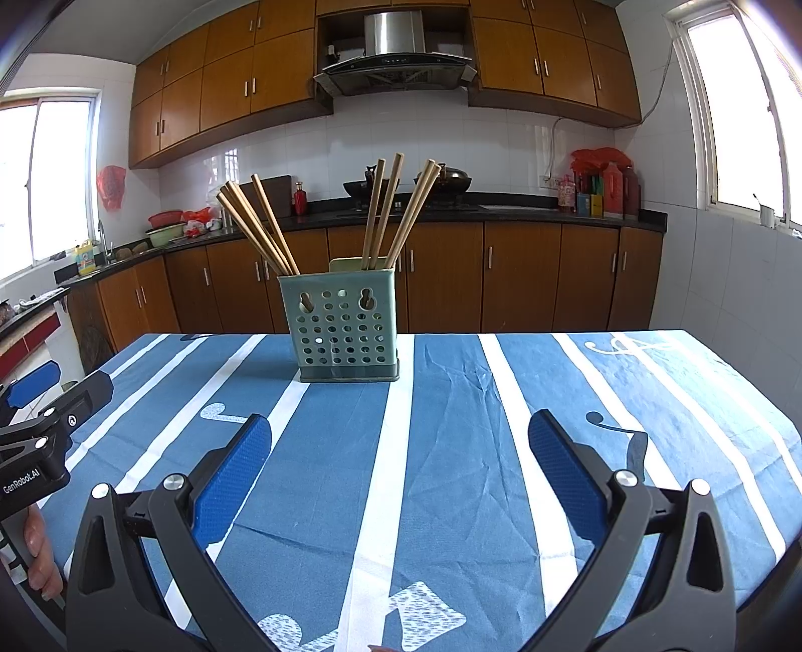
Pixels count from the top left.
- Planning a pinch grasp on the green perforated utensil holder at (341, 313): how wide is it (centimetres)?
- Around 12.7 centimetres.
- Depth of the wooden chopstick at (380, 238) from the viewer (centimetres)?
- Around 29.4 centimetres.
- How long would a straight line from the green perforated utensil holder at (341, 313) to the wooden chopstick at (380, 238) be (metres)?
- Around 0.098 metres.
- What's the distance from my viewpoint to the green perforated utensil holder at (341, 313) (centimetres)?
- Around 34.3 centimetres.
